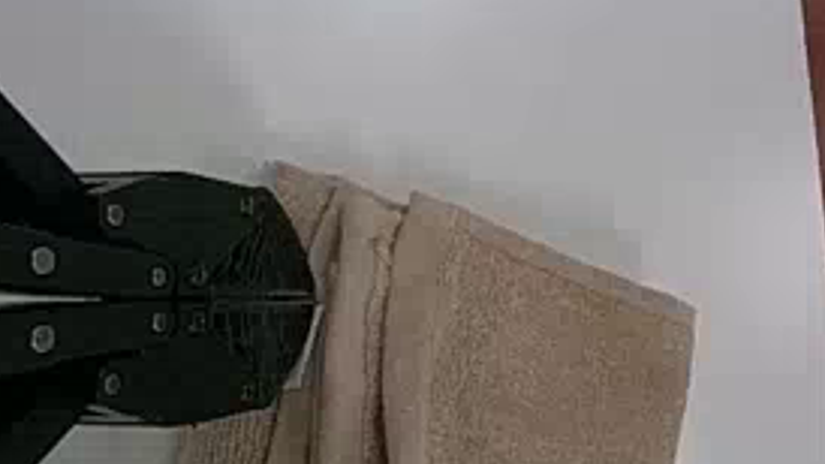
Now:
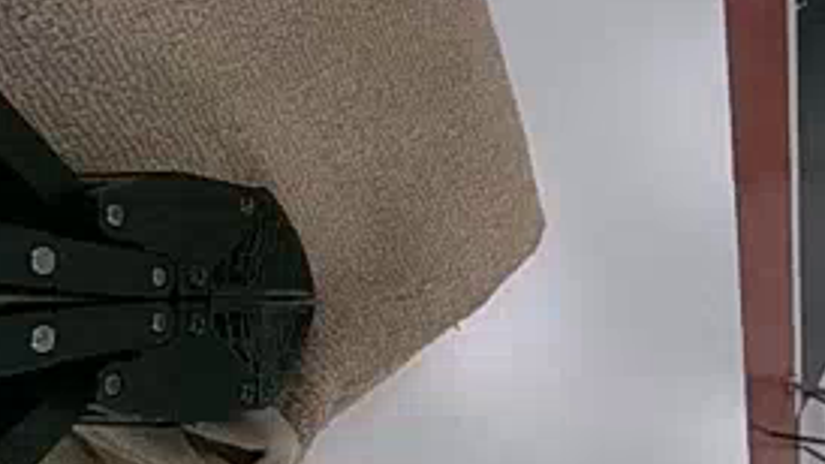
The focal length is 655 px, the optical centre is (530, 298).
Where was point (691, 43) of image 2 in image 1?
[805, 318]
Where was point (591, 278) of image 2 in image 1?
out of view
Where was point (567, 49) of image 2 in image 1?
[708, 357]
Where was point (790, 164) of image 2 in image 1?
out of view
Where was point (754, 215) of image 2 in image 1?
out of view
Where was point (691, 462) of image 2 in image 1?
out of view
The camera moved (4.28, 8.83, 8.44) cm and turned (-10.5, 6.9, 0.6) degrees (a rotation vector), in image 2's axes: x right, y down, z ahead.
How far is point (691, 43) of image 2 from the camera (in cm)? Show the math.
In image 1: (805, 318)
Lens distortion: small
Without the rotation = (805, 318) rotated by (10.5, -6.9, -0.6) degrees = (718, 196)
Shift in y = 196 - 43 = 153 px
Pixels from centre = 196 - 298 = -102 px
Depth = (focal length × move down - pixels from centre × move ahead) / shift = (655 × 8.83 - (-102) × 8.44) / 153 = (5783.65 - (-860.88)) / 153 = 6644.53 / 153 = 43.4 cm
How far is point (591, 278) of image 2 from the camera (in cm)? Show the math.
In image 1: out of view, so can't triangulate
Estimated depth ≈ 38.6 cm
